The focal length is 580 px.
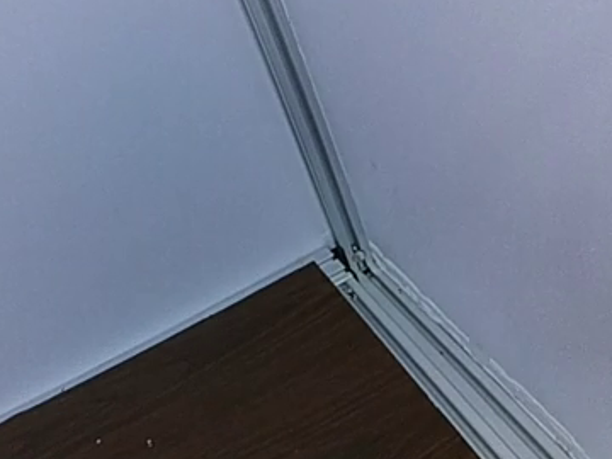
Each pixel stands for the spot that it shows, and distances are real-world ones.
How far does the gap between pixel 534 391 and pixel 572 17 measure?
0.900 ft

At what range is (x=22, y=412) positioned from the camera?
550 mm

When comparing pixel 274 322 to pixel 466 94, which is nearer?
pixel 466 94

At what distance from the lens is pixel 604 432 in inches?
11.75

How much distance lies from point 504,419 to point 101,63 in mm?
445

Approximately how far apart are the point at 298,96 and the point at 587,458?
1.311 ft

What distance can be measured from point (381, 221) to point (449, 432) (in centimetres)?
22.3

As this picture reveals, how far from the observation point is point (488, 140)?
0.295 metres

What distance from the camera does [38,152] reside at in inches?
19.34

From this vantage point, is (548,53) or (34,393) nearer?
(548,53)

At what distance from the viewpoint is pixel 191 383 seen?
1.686ft

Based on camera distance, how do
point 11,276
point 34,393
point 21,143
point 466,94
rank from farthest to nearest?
point 34,393 → point 11,276 → point 21,143 → point 466,94

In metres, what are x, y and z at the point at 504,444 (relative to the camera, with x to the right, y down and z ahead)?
(0.137, 0.146, 0.361)

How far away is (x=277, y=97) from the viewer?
0.555 metres

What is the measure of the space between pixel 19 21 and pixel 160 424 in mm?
379

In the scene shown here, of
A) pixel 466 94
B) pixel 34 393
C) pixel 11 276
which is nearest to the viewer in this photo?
pixel 466 94

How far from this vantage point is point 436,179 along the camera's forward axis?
382 mm

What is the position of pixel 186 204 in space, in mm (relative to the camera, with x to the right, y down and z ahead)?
(-119, -25, 565)

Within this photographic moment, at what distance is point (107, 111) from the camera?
50.2 centimetres

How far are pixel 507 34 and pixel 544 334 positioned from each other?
0.186 m

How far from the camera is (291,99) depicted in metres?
0.548

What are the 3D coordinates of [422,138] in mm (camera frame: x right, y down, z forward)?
(77, -60, 373)

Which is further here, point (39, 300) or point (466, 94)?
point (39, 300)
